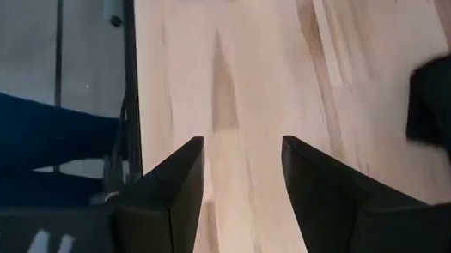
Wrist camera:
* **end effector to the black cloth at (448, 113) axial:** 2.8 inches.
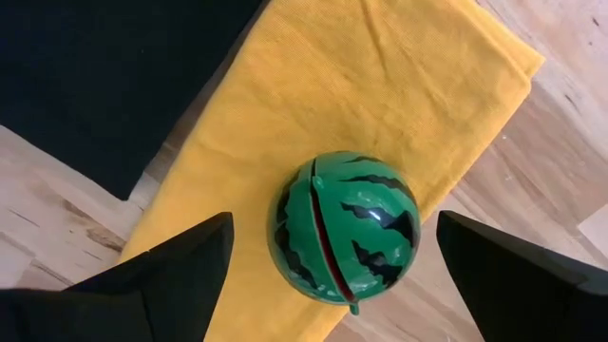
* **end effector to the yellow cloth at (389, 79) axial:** 1.9 inches.
